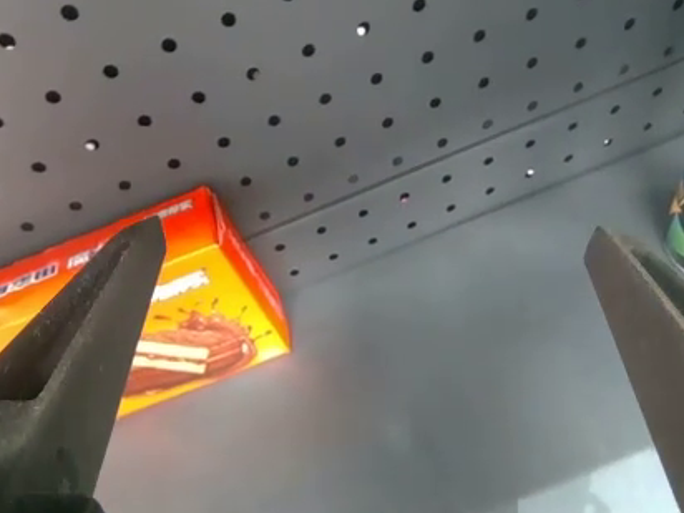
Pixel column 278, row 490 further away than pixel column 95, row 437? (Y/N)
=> Y
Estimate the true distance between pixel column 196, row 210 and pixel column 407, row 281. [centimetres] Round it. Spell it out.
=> Thirteen centimetres
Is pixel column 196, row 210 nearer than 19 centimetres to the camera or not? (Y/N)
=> N
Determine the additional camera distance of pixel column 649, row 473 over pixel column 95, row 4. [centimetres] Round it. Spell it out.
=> Four centimetres
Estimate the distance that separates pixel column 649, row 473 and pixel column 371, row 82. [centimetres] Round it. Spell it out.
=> Twenty-one centimetres
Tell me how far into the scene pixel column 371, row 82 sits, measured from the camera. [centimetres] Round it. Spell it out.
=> Twenty-five centimetres
